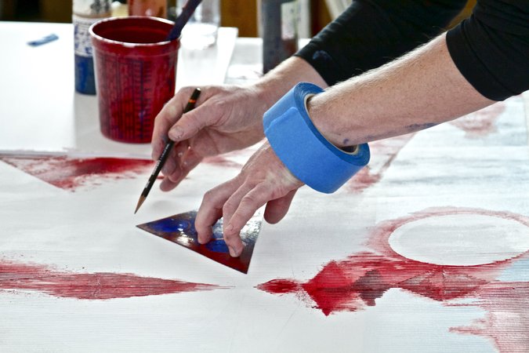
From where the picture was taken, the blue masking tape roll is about 109 centimeters away.
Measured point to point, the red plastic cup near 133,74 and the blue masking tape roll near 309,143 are 29 centimeters apart.
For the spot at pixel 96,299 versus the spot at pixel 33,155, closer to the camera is the spot at pixel 96,299.
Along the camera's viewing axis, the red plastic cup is 129 centimeters out.
